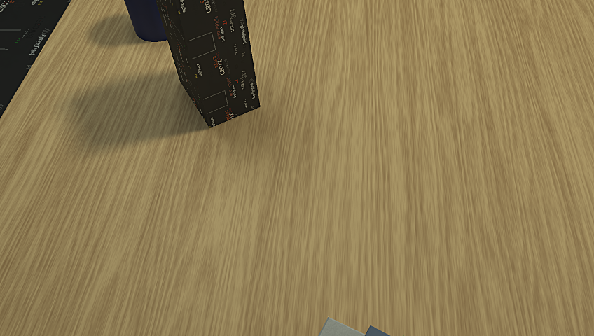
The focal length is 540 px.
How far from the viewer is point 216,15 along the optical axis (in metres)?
0.51

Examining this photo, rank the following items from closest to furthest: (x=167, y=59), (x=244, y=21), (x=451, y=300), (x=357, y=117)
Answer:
1. (x=451, y=300)
2. (x=244, y=21)
3. (x=357, y=117)
4. (x=167, y=59)

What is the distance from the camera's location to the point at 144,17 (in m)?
0.68

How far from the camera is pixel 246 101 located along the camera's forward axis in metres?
0.60

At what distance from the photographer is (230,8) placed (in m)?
0.51

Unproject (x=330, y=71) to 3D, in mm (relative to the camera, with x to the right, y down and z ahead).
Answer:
(41, -115, 650)

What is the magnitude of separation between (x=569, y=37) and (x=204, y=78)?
0.45 meters

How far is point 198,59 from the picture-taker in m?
0.53

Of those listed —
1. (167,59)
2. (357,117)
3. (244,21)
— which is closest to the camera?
(244,21)

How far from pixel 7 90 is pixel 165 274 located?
151.8cm

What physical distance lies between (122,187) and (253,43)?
0.26 m

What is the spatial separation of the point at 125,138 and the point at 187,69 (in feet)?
0.35

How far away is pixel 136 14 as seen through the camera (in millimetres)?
679

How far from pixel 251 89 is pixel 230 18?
0.317 feet

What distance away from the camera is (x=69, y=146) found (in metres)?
0.60

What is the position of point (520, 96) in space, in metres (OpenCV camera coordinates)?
(0.249, -0.079, 0.603)

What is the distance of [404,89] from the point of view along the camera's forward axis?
0.62m

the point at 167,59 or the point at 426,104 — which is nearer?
the point at 426,104

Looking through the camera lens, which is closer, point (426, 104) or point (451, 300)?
point (451, 300)

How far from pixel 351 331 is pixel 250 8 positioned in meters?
0.54

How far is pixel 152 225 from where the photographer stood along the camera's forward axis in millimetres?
525

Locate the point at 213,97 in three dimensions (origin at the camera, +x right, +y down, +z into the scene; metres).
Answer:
(-0.088, -0.074, 0.573)
